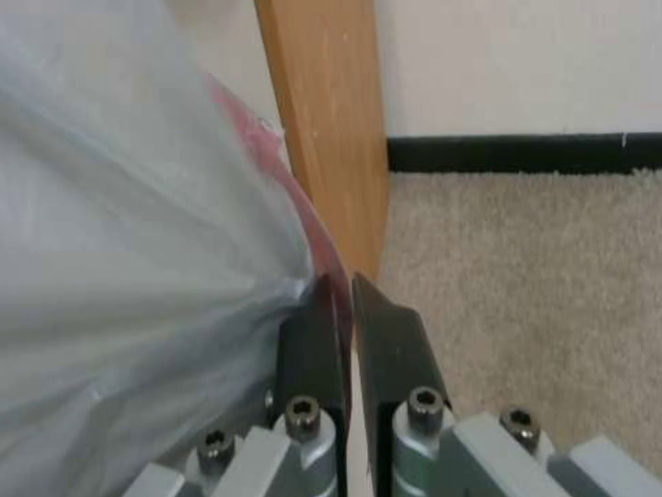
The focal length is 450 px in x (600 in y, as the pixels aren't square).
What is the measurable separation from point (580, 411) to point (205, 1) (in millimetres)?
519

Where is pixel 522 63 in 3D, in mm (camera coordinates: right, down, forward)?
(282, -204, 683)

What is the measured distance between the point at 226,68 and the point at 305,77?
0.207 feet

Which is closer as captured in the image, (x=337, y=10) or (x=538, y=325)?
(x=337, y=10)

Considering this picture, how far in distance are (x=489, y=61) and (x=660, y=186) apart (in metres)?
0.297

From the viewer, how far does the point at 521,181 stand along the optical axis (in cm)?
76.5

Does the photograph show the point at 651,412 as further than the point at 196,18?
Yes

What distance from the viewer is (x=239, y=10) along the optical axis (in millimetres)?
317

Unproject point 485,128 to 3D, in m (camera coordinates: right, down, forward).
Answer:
(0.253, -0.148, 0.758)

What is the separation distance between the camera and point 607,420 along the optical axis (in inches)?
20.87

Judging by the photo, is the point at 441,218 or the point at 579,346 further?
the point at 441,218

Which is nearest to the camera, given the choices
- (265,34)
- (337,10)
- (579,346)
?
(265,34)

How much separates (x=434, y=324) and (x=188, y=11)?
449 millimetres

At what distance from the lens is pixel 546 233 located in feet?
2.265

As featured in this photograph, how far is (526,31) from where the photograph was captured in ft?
2.149

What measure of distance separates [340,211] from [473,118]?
1.217ft

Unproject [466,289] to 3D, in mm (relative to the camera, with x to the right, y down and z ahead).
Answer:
(193, 44, 657)

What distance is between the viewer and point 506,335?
610 millimetres

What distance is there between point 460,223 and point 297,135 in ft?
1.433

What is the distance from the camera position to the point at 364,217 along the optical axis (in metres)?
0.602

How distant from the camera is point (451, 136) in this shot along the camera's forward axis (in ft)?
2.536

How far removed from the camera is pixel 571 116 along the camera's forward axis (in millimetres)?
717

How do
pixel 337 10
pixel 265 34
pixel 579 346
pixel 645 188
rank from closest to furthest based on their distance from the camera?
pixel 265 34, pixel 337 10, pixel 579 346, pixel 645 188
